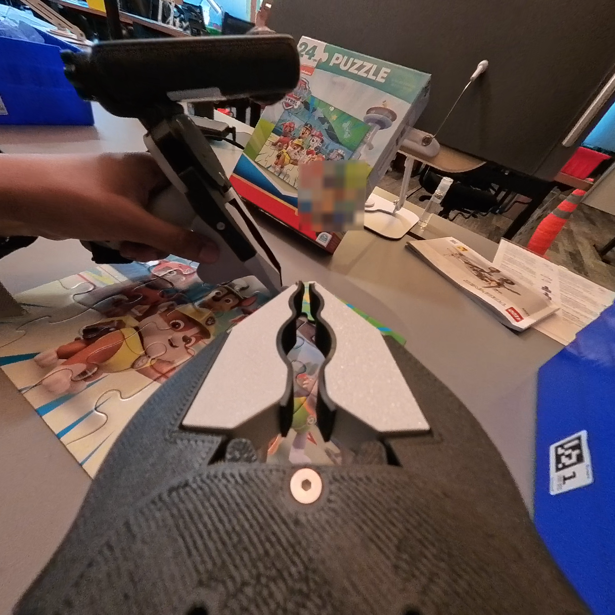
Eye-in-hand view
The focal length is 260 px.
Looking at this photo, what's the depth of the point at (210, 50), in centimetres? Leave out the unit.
14.2
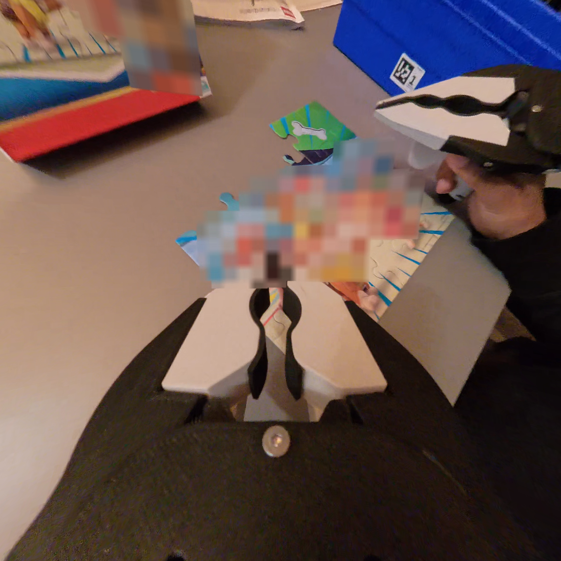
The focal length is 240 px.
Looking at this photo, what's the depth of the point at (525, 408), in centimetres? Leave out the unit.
20.4
